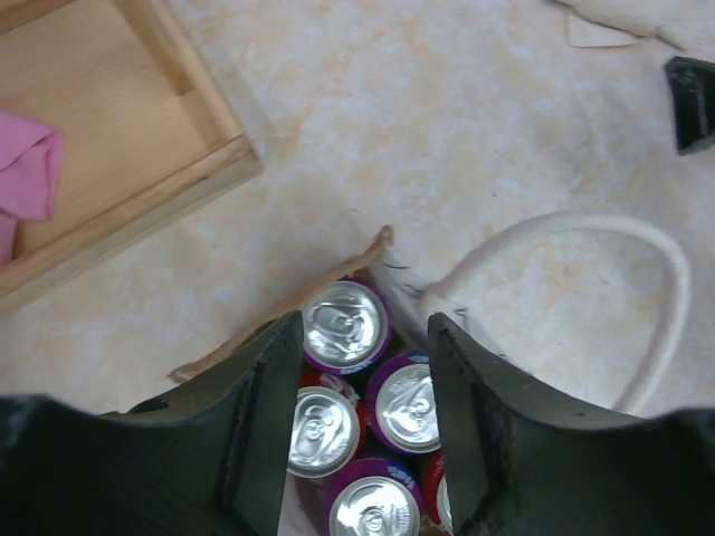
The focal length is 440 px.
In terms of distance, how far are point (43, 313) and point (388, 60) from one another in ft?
1.250

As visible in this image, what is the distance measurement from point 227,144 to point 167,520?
32.1 cm

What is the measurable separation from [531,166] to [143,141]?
35.6 centimetres

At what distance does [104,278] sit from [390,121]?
29.1cm

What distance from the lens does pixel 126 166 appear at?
14.88 inches

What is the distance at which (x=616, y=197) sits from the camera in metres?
0.420

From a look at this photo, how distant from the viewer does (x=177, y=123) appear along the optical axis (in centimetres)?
38.6

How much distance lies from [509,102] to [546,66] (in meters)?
0.056

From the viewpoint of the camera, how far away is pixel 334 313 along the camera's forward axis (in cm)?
27.0

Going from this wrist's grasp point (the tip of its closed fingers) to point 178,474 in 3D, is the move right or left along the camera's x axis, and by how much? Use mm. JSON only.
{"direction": "left", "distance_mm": 25}

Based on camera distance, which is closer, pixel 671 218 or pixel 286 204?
pixel 286 204

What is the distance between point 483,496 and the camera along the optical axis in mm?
79

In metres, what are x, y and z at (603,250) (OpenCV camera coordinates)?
(0.229, -0.017, 0.413)

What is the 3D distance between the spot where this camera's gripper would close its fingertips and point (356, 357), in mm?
129

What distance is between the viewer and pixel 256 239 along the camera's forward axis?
38.7 cm

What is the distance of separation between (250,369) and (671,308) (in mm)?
186

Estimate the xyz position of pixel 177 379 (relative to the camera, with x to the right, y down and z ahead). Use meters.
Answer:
(-0.093, 0.055, 0.217)

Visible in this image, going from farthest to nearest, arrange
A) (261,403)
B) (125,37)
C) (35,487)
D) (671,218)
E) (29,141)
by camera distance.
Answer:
1. (671,218)
2. (125,37)
3. (29,141)
4. (261,403)
5. (35,487)

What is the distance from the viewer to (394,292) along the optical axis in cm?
27.0

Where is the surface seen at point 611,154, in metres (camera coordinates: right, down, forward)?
(0.244, -0.112, 0.425)

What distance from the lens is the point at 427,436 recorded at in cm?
27.1

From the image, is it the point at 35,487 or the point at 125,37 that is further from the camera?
the point at 125,37

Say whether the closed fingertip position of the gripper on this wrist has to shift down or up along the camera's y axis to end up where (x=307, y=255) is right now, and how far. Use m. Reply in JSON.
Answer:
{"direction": "up", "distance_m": 0.031}

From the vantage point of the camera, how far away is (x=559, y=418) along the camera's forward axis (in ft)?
0.214

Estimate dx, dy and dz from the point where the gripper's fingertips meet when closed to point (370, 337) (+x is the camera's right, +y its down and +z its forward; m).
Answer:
(0.004, 0.024, 0.126)

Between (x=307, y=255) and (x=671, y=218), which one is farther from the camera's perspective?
(x=671, y=218)

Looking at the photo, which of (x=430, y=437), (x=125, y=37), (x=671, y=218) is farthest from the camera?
(x=671, y=218)
